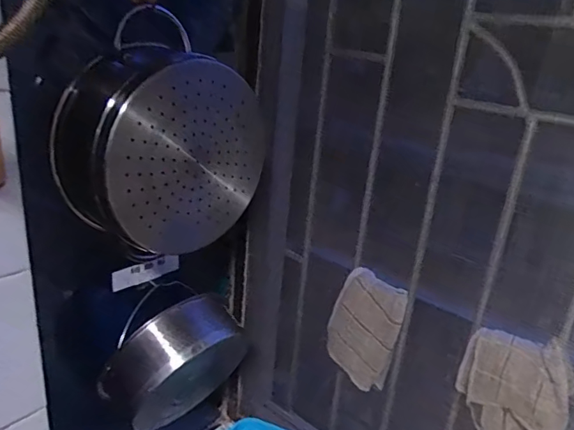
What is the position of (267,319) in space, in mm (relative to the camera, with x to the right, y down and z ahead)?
(-35, 191, 867)

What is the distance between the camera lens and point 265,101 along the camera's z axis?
697 millimetres

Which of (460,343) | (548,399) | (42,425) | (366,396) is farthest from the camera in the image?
(366,396)

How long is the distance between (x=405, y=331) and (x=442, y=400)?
117 mm

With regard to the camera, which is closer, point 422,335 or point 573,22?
point 573,22

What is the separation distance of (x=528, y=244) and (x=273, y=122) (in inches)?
15.58

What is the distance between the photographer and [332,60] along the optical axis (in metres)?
0.716

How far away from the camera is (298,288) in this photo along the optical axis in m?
0.871

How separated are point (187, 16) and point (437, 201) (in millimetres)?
412

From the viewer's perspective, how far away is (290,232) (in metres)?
0.835

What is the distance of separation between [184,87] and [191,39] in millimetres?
135

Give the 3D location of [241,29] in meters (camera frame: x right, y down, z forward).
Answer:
(-0.064, -0.261, 0.667)

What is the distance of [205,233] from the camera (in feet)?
2.003

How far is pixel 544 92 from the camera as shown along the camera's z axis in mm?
552

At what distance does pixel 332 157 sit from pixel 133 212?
369 millimetres

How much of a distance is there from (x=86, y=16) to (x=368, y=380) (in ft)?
2.099

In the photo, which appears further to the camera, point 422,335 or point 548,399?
point 422,335

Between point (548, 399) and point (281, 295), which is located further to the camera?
point (281, 295)

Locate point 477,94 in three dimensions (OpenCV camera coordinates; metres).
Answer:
(0.237, -0.151, 0.591)

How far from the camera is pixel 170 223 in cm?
56.3

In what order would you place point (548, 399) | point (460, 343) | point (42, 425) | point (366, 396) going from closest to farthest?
point (42, 425) < point (548, 399) < point (460, 343) < point (366, 396)

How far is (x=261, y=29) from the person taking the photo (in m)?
0.654

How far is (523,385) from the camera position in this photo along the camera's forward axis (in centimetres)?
61.4
